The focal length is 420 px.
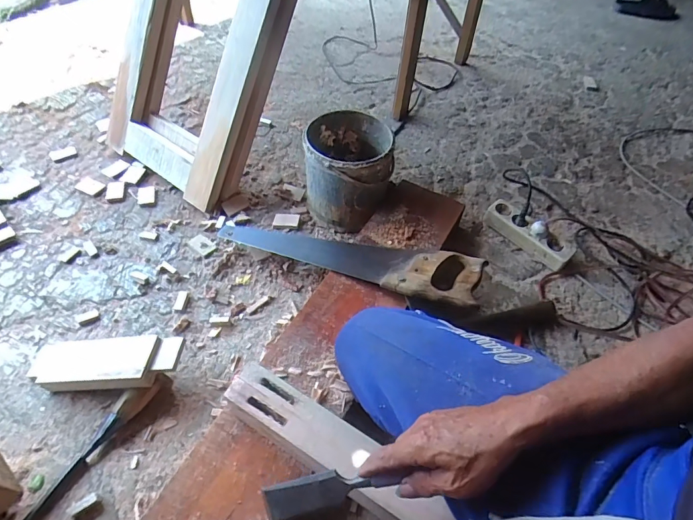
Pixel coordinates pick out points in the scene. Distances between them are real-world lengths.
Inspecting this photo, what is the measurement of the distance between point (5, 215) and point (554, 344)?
111.8cm

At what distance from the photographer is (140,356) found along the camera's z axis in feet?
2.104

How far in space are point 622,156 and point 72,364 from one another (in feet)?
4.537

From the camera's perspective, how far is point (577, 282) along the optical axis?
0.865 meters

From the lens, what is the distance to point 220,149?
2.874 feet

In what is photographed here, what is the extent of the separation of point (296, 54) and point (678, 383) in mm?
1340

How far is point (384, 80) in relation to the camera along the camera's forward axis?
4.210ft

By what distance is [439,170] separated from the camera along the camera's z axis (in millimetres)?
1059

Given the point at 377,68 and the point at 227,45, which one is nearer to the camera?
the point at 227,45

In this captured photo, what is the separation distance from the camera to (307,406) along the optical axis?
1.784 feet

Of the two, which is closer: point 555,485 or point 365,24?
point 555,485

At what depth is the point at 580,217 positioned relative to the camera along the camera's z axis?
0.996 m

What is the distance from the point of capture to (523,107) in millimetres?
1273

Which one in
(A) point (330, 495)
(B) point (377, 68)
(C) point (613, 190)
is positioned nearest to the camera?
(A) point (330, 495)

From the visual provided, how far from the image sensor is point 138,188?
95.9 centimetres

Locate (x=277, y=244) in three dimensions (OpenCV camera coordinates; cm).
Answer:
(-13.0, -3.0, 81.0)

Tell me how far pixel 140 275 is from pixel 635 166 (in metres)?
1.273

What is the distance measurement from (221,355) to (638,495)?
60.6 cm

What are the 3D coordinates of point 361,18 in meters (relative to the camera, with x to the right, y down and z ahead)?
(0.058, -0.863, 1.511)

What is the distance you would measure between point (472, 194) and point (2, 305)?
975 millimetres

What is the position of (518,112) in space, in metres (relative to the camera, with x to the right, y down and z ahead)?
(0.522, -0.445, 1.255)

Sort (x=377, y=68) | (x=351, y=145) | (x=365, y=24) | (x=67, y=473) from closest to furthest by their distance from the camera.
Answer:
(x=67, y=473), (x=351, y=145), (x=377, y=68), (x=365, y=24)

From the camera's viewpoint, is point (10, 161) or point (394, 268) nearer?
point (394, 268)
